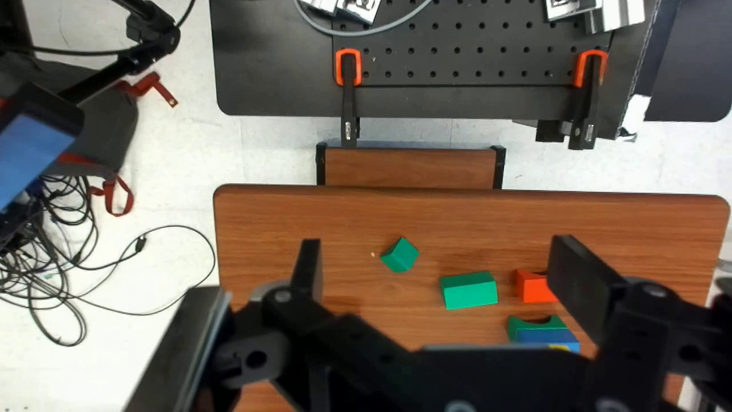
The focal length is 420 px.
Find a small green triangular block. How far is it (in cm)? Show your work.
Pixel: (400, 254)
Opposite edges: (389, 268), (412, 245)
Size in pixels = √((412 − 389)² + (268 − 245)²) = 33 px
Actual size ≈ 3.8 cm
Depth = focal length × actual size ÷ size in pixels = 420 × 3.8 ÷ 33 = 48.4 cm
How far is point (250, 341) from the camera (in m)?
0.110
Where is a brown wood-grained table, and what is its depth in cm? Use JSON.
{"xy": [343, 212], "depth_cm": 49.2}
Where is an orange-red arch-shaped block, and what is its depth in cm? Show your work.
Pixel: (534, 289)
Opposite edges: (536, 273), (536, 303)
Size in pixels = 303 − 273 = 30 px
Actual size ≈ 3.6 cm
Depth = focal length × actual size ÷ size in pixels = 420 × 3.6 ÷ 30 = 50.4 cm
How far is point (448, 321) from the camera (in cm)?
52.5
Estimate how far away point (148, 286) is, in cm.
146.1
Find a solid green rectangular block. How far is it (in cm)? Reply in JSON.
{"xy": [469, 292], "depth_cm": 49.6}
